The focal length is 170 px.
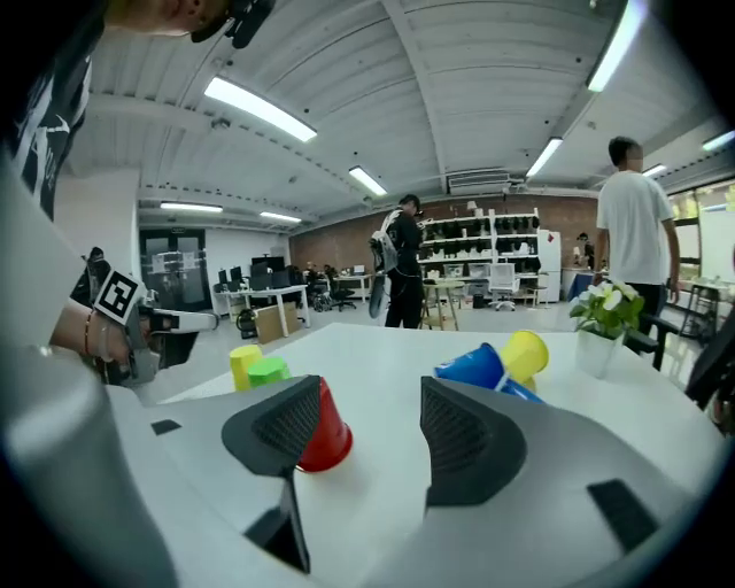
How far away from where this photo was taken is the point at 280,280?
2549 mm

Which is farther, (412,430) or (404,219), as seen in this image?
(404,219)

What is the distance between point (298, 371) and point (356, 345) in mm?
151

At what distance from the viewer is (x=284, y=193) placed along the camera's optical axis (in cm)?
338.2

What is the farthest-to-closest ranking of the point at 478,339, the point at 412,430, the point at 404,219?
the point at 404,219, the point at 478,339, the point at 412,430

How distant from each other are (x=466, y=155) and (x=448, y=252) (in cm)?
193.1

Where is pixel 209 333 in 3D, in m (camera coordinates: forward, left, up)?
(2.763, 3.245, -0.814)

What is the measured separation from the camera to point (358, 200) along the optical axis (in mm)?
3909

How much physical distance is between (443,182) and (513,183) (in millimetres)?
1597

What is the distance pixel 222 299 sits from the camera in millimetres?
4165

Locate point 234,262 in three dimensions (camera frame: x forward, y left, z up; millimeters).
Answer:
(4396, 3994, 937)

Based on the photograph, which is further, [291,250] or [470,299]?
[291,250]

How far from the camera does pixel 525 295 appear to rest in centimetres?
279.1

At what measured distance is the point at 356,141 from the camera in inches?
82.55

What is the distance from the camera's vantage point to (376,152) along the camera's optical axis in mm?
2396

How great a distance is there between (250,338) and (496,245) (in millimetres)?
4935

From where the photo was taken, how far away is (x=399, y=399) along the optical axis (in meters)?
0.227
